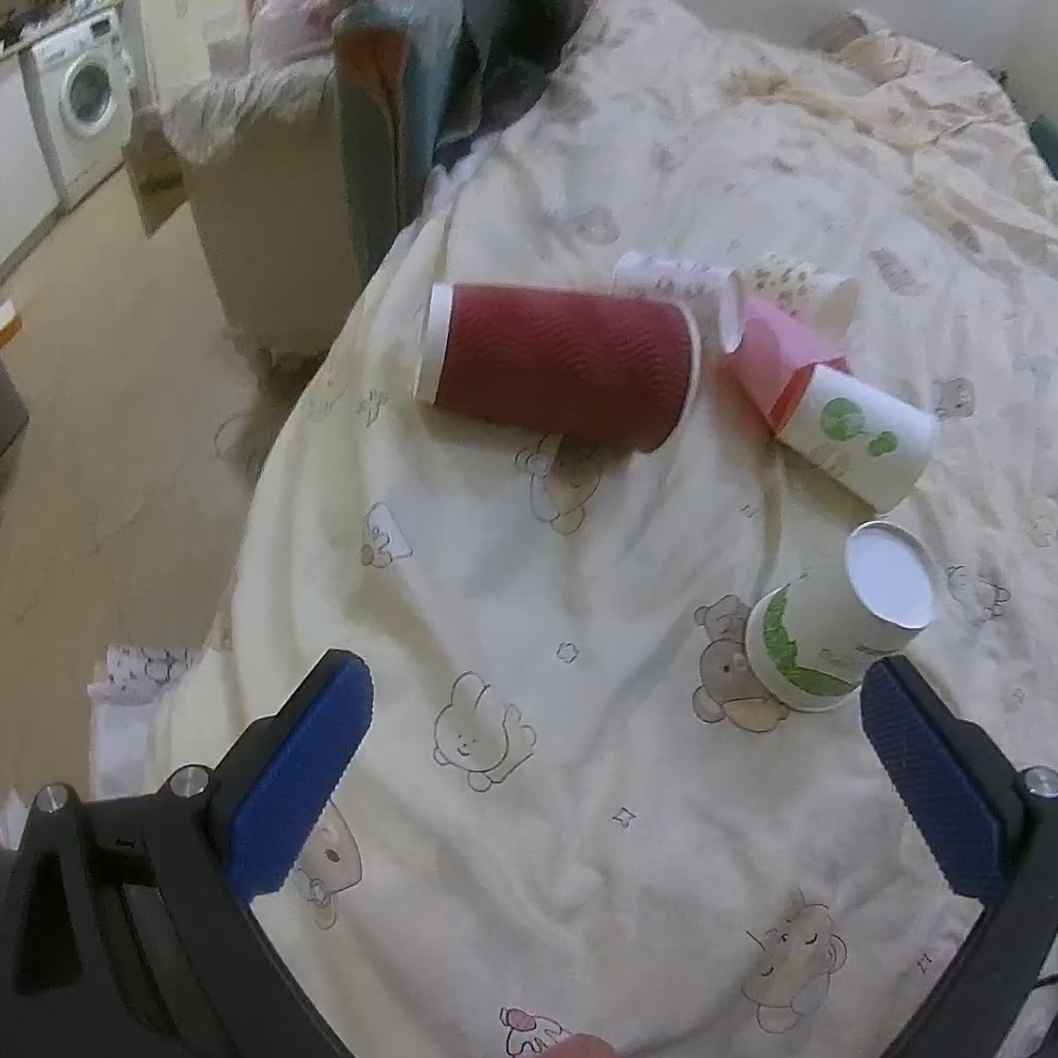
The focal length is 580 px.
<question>When you look at this picture and think about how far things are from the camera, which would you say is nearer, the cream bedspread at x=723, y=900 or the dark red ribbed cup at x=588, y=366?
A: the cream bedspread
B: the dark red ribbed cup</question>
<answer>A</answer>
<question>To grasp the dark red ribbed cup at x=588, y=366, what opening width is needed?
A: 7.1cm
B: 32.3cm
C: 15.2cm</question>
<answer>A</answer>
<question>What's the end-to-end length of the dark red ribbed cup at x=588, y=366?
A: 13.2cm
B: 21.4cm</question>
<answer>A</answer>
<question>Judging from the image, how far is the cream bedspread at x=723, y=900 from the dark red ribbed cup at x=588, y=366?
A: 13.2cm
B: 7.3cm
C: 24.0cm
D: 4.0cm</question>
<answer>C</answer>
